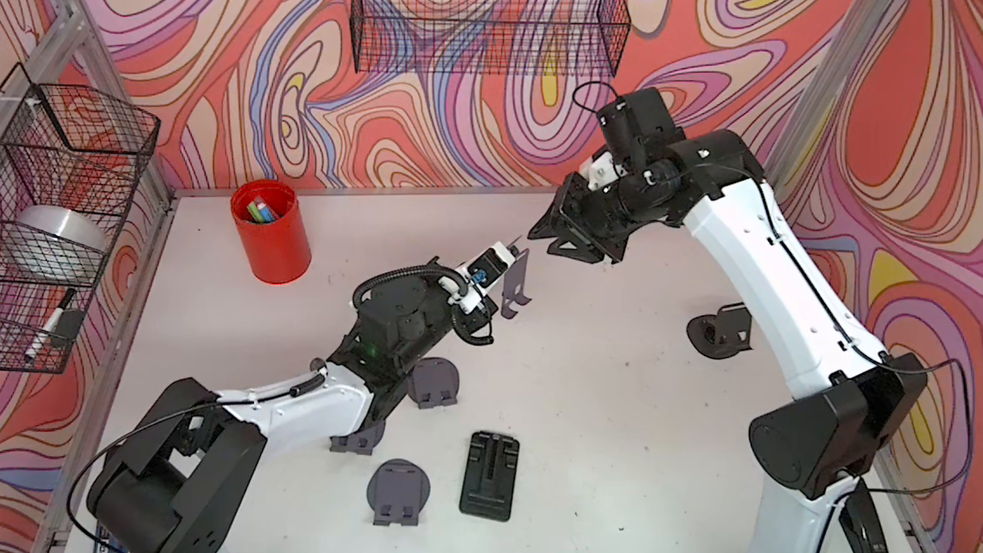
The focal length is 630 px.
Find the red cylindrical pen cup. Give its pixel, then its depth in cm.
(268, 215), 104.8 cm
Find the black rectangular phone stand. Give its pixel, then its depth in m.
(488, 485), 0.853 m
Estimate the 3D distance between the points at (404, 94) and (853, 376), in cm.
82.3
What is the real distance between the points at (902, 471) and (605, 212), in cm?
66.9
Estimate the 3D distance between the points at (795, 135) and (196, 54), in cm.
105.7
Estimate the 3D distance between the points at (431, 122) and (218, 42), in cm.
38.1
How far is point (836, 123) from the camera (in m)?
1.060
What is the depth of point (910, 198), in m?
0.891
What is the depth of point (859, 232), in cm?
100.0
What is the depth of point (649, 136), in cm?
61.6
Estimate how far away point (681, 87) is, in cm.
110.9
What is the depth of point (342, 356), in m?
0.682
